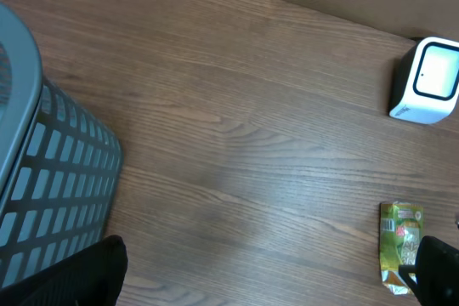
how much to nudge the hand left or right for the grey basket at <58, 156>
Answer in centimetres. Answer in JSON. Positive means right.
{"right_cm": -19.3}
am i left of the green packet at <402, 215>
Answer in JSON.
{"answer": true}
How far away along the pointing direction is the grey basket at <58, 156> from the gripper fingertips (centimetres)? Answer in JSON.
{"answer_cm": 15.5}
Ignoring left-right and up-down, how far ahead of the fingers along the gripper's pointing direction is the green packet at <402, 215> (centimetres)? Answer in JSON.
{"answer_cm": 29.1}
